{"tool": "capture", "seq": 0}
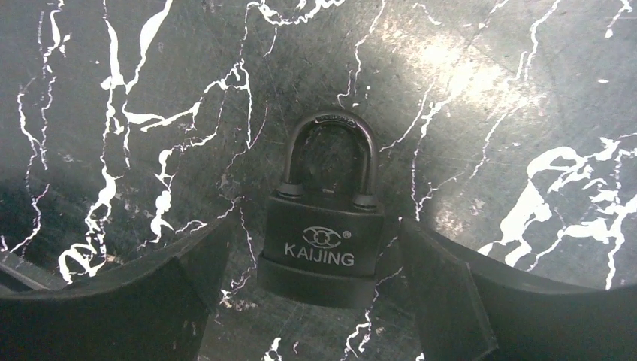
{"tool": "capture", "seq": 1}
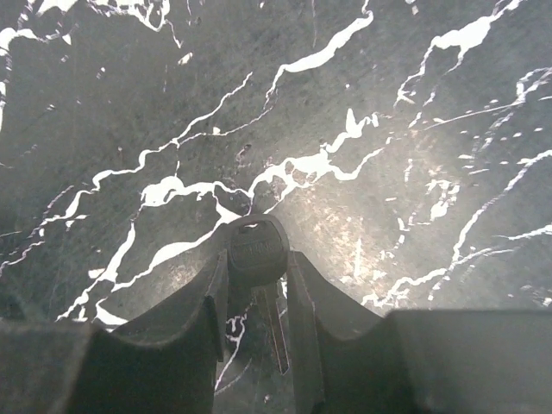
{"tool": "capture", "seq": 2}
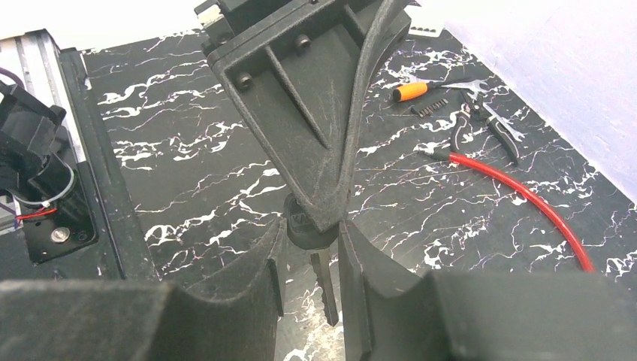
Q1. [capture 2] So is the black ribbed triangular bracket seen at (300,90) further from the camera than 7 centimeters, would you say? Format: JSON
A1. {"estimate": true}

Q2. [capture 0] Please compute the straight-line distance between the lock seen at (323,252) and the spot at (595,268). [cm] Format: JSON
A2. {"estimate_cm": 13.2}

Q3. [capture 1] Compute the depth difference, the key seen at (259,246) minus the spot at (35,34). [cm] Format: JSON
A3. {"estimate_cm": -2.4}

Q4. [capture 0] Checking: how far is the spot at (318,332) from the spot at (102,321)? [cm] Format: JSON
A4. {"estimate_cm": 14.3}

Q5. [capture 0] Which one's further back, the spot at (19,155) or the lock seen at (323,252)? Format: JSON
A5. {"estimate": "spot at (19,155)"}

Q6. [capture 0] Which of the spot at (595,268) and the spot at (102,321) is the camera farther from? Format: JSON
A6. {"estimate": "spot at (595,268)"}

